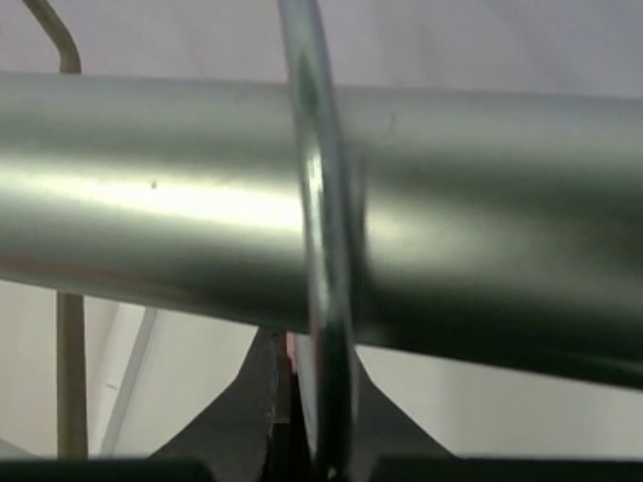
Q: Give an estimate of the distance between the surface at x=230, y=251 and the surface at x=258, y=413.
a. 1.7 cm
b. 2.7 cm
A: b
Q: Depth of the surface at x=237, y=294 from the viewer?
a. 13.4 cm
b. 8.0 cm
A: b
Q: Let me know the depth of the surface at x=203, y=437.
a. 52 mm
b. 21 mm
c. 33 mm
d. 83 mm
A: d
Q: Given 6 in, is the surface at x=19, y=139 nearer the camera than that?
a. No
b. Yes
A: b
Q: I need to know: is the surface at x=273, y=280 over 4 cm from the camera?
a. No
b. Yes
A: b
